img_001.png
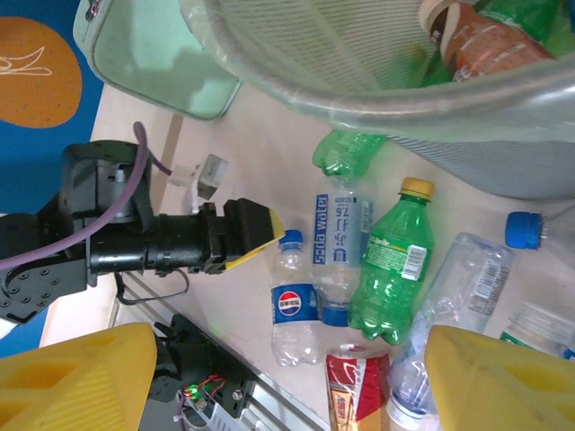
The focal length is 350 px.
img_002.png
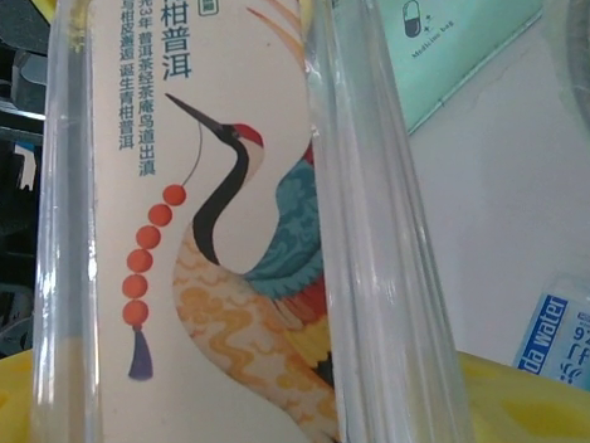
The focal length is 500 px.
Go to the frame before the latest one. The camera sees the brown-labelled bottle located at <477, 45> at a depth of 9.8 inches.
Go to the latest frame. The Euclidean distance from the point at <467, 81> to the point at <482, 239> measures 8.0 inches.
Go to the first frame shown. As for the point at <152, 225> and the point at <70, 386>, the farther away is the point at <152, 225>.
